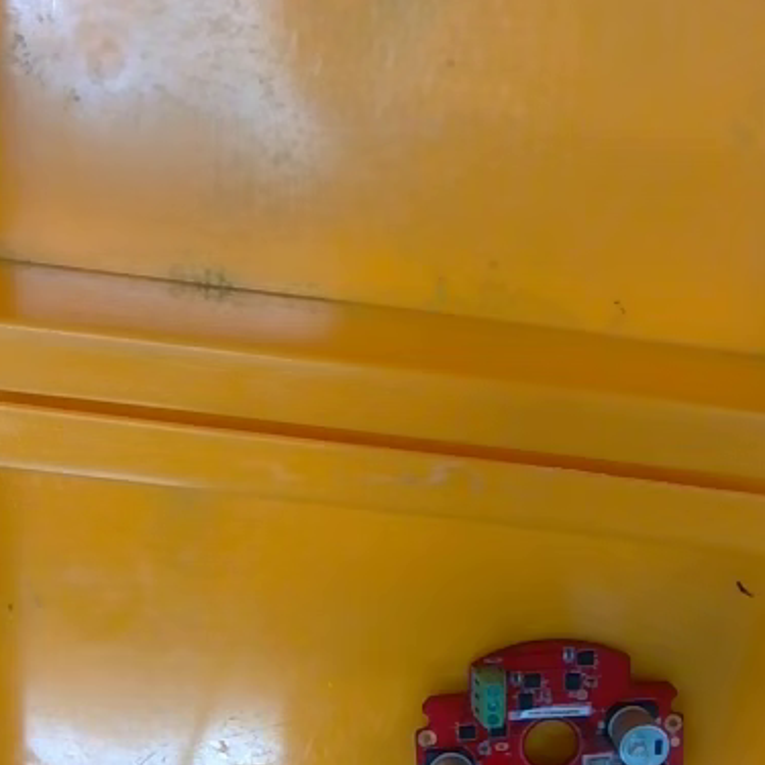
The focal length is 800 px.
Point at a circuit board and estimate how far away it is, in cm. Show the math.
Position in the image: (533, 757)
Opposite edges: (417, 761), (682, 761)
Size in pixels = 682 - 417 = 265 px
True size ≈ 9.1 cm
Depth = focal length * true size / size in pixels = 800 * 9.1 / 265 = 27.5 cm
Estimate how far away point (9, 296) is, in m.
0.207
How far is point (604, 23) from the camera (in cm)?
20.7
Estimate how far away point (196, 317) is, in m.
0.209
